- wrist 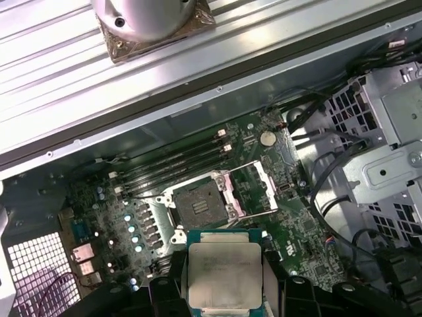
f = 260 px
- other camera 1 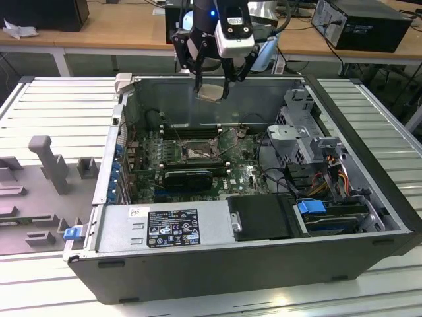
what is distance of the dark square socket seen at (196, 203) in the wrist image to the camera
approx. 13.2in
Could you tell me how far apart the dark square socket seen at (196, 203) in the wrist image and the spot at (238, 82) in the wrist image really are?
approx. 7.2in
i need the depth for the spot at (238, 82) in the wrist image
approx. 7.8in
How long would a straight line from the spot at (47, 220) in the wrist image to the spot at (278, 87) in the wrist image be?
approx. 11.1in
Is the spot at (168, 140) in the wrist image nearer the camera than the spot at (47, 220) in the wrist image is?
nope
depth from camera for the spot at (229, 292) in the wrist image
approx. 6.0in
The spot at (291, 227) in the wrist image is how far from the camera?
approx. 13.2in
